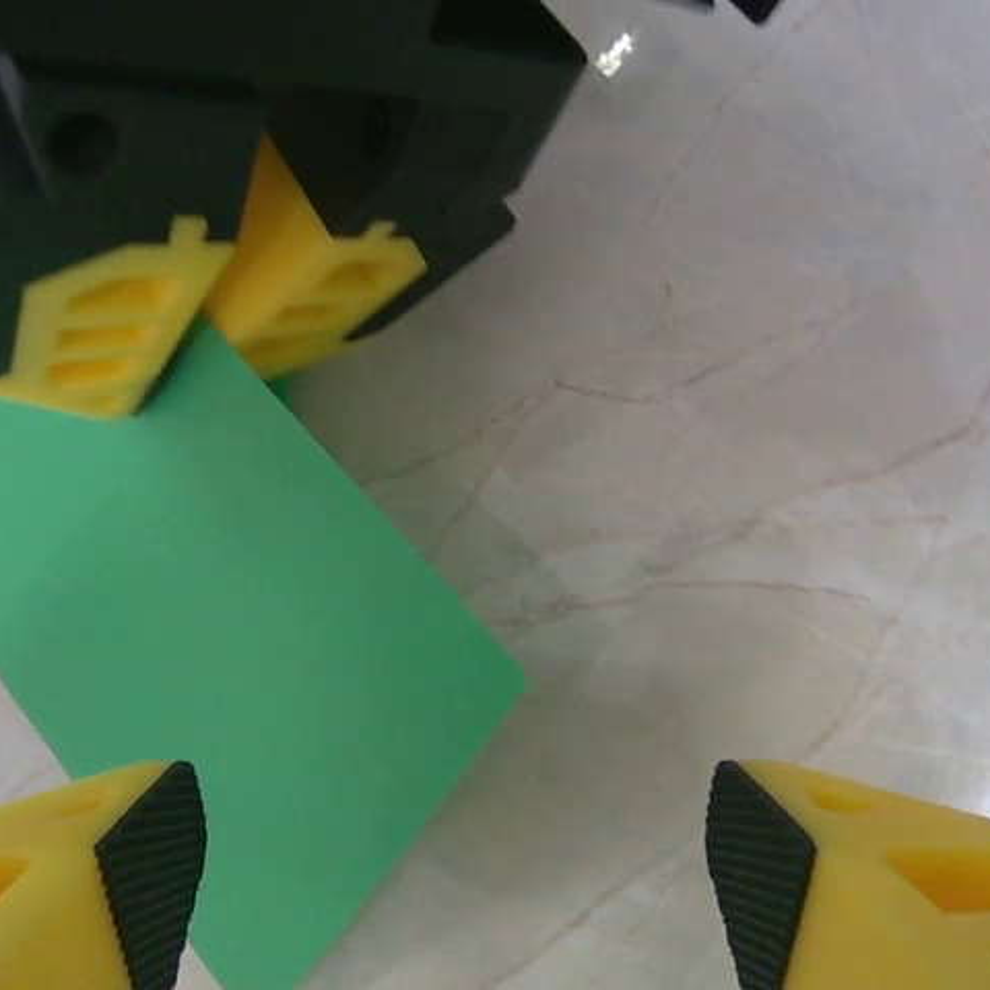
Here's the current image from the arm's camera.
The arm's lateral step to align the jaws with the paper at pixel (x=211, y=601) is 38mm to the left.
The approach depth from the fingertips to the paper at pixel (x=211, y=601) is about 40mm.
